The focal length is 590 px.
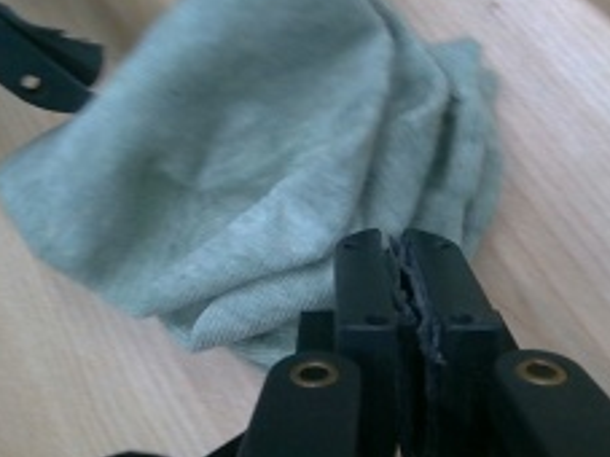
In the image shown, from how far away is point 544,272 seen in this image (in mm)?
115

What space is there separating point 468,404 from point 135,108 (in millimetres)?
77

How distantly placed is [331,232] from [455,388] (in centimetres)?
4.1

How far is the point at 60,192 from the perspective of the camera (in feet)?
0.358

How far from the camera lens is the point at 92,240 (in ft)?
0.354

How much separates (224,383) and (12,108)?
0.097 meters

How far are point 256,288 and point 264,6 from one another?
51 millimetres

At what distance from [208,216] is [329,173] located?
26 mm

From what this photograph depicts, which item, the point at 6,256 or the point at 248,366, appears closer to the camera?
the point at 248,366

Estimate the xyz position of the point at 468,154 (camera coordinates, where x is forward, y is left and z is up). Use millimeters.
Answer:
(113, -32, 14)

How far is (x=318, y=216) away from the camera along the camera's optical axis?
0.318 ft

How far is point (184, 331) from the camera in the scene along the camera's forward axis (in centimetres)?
10.9

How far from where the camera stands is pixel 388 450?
2.54 inches

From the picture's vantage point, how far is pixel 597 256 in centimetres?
11.3

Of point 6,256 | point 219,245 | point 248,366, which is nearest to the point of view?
point 219,245

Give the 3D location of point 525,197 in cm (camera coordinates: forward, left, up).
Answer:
(11.9, -4.6, 0.6)

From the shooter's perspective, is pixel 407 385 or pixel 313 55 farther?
pixel 313 55

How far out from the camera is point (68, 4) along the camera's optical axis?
6.60 inches

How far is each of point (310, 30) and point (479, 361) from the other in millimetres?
70

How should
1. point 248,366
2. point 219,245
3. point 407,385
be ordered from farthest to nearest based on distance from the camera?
point 248,366 > point 219,245 > point 407,385

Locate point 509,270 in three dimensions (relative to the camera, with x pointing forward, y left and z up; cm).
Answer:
(11.7, -4.2, -0.9)

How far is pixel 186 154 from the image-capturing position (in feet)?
0.350

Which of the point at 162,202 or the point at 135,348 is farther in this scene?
the point at 135,348
